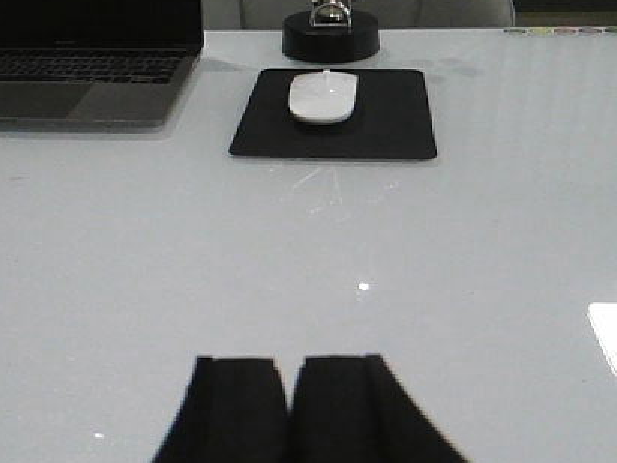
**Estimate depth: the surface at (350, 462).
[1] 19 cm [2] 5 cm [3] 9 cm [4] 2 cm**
[3] 9 cm

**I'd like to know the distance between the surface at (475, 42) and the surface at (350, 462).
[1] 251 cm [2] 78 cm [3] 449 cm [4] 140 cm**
[2] 78 cm

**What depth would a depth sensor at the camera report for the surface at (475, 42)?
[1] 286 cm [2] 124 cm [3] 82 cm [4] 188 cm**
[3] 82 cm

